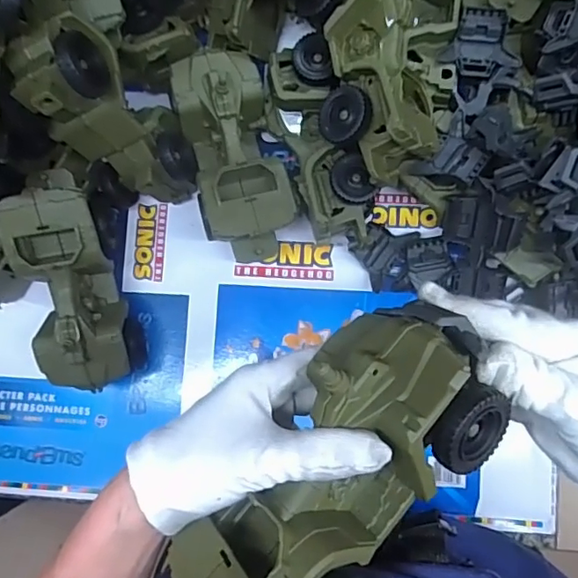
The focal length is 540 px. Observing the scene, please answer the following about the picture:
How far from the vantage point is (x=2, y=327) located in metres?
0.645

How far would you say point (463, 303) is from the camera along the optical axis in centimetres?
28.3

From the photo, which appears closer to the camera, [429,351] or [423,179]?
[429,351]

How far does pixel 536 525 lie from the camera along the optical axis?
19.24 inches

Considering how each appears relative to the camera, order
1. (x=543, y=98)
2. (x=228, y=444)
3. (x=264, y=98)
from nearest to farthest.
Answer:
(x=228, y=444), (x=543, y=98), (x=264, y=98)

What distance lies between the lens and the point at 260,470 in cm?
23.7

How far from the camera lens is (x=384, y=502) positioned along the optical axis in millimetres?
264

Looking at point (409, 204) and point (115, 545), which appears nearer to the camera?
point (115, 545)

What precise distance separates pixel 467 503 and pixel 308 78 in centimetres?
41.2

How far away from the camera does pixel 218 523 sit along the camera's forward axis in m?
0.271

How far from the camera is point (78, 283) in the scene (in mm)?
465

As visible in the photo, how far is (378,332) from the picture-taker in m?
0.277

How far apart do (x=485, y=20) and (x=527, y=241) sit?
19.4cm

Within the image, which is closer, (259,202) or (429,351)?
(429,351)

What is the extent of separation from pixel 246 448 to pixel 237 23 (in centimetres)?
39.7

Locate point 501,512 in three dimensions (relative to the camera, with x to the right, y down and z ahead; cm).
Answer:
(19.7, 20.8, 49.3)

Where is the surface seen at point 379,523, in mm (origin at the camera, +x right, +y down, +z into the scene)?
(44, 115, 259)

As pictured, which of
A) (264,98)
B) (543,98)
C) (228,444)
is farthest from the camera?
(264,98)

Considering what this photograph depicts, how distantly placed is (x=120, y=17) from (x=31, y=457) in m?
0.408

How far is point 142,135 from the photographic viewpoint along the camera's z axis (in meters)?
0.456

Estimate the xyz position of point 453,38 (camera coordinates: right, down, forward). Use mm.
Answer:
(144, -219, 484)

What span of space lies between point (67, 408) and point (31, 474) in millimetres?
72

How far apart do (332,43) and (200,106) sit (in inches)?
4.87
